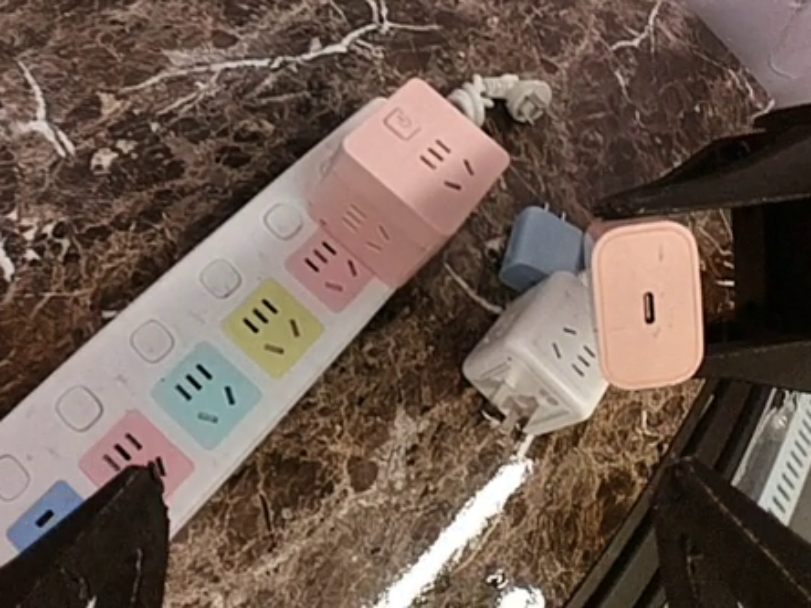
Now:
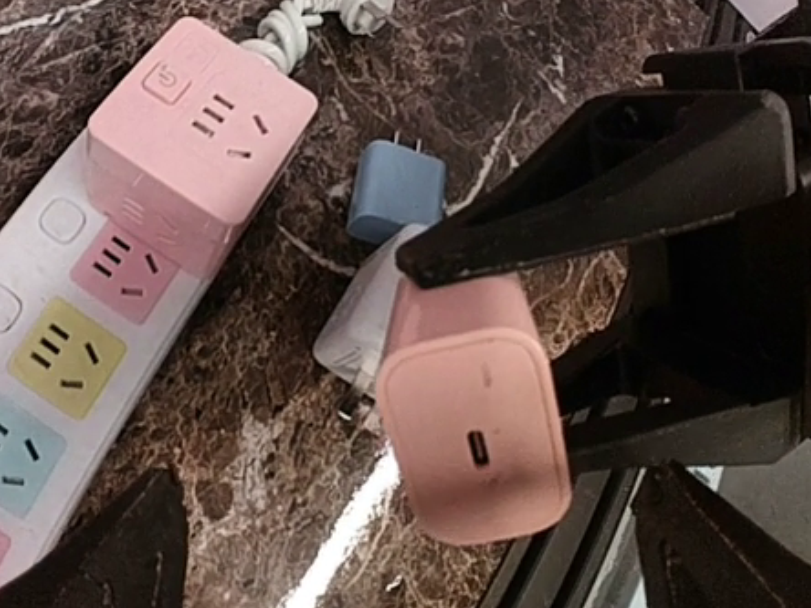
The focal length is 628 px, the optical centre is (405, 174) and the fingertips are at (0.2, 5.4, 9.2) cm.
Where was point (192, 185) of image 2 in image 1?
[417, 201]
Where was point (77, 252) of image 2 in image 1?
[293, 247]
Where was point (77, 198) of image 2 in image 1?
[298, 205]
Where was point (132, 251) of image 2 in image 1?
[337, 255]
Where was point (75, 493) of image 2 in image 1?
[259, 438]
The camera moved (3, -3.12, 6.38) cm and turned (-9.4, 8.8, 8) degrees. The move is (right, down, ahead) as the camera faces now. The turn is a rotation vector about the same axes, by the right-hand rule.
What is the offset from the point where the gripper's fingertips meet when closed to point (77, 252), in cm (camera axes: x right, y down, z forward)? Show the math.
Match in image 1: (293, 247)
Lens distortion: too large to triangulate
Depth: about 21.0 cm
Right of the camera: about -12.2 cm
Down from the camera: about 2.9 cm
From the fingertips = (right, down, depth) - fingertips = (-12.2, 2.9, 21.0) - (0.2, 5.4, 9.2) = (-12.4, -2.5, 11.8) cm
Between the fingers? no
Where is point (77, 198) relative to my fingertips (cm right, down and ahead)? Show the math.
Match in image 1: (298, 205)
Lens distortion: too large to triangulate
Depth: about 21.9 cm
Right of the camera: about -12.6 cm
Down from the camera: about 0.9 cm
From the fingertips = (right, down, depth) - fingertips = (-12.6, 0.9, 21.9) - (0.2, 5.4, 9.2) = (-12.8, -4.5, 12.7) cm
Between the fingers? no
